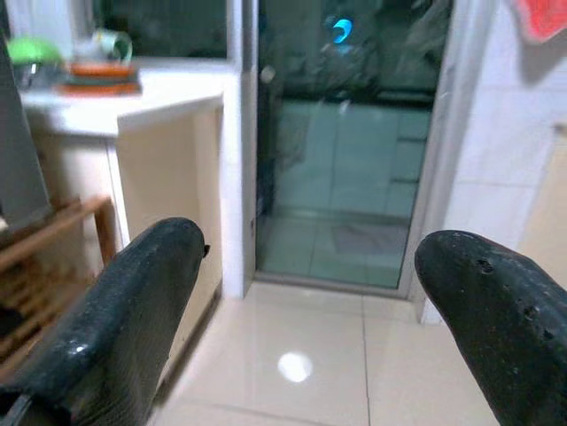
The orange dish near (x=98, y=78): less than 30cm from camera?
no
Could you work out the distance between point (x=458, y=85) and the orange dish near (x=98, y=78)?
As the crow flies, point (x=458, y=85) to the orange dish near (x=98, y=78) is 88.1cm.
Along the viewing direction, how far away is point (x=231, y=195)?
The depth of point (x=231, y=195) is 112.0cm.
